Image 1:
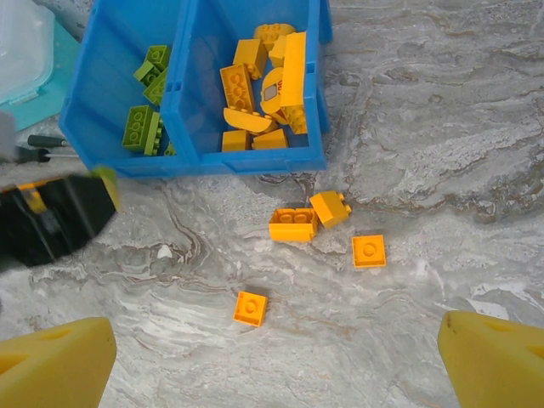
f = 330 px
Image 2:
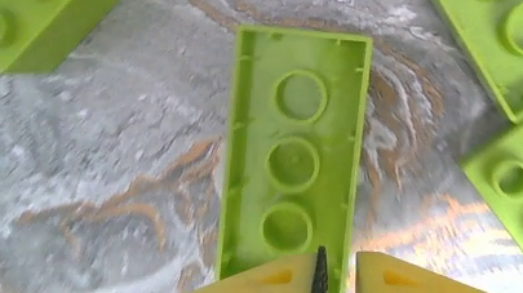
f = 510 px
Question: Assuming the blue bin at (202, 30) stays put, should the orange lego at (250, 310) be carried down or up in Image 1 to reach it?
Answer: up

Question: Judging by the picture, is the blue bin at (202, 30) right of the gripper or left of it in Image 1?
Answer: left

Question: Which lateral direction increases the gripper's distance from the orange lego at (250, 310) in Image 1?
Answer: right

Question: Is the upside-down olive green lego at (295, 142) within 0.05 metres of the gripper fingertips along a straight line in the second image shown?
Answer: yep

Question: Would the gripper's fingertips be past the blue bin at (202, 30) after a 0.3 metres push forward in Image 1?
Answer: nope

